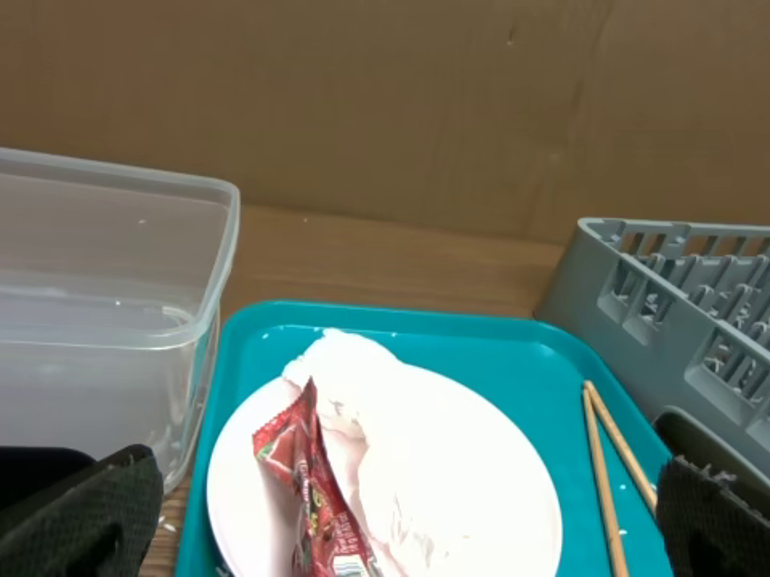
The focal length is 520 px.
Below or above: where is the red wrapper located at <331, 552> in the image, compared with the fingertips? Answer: Below.
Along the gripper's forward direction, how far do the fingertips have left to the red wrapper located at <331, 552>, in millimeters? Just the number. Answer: 80
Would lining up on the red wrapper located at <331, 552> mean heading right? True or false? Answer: False.
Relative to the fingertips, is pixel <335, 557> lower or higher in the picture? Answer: Lower.
